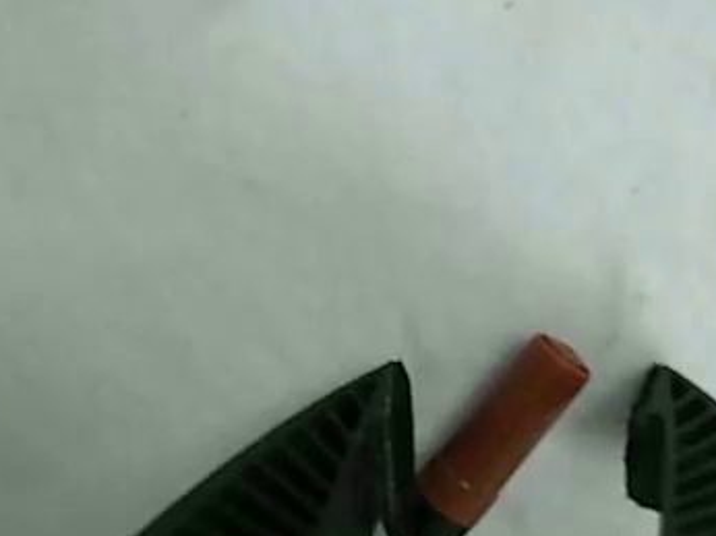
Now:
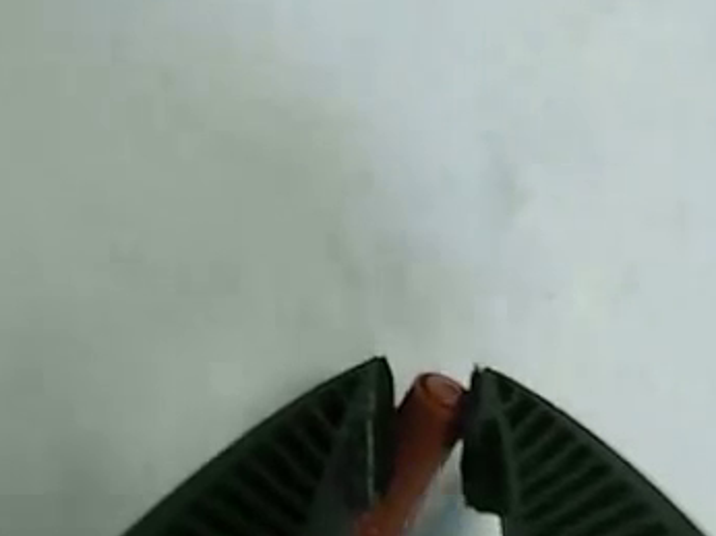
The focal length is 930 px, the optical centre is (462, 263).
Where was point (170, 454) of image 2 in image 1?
out of view
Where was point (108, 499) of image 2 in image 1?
out of view
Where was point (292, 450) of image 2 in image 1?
on the gripper
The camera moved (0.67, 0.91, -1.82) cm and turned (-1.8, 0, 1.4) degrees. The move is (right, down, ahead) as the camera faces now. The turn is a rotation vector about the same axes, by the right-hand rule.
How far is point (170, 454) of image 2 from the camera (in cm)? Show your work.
Match in image 1: out of view, so can't triangulate
Estimated depth ≈ 16.6 cm
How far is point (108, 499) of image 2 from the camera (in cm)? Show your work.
Match in image 1: out of view, so can't triangulate
Estimated depth ≈ 16.9 cm
